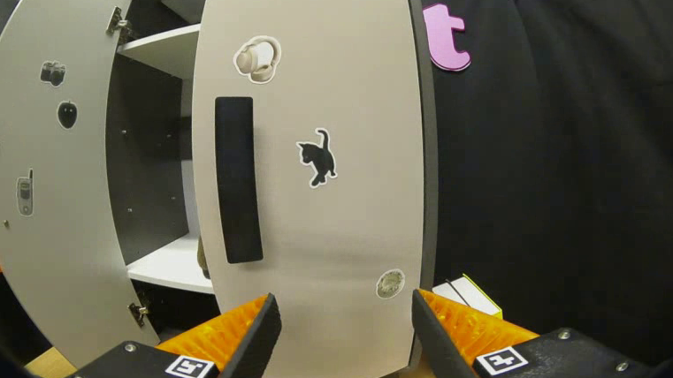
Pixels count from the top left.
Checking: how far is the spot at pixel <573, 155> from my camera right now? Answer: around 72.1 cm
Checking: how far is the spot at pixel <456, 71> from my camera right now? Answer: around 78.8 cm
Checking: how far is the spot at pixel <508, 283> from my camera right now? Answer: around 86.7 cm
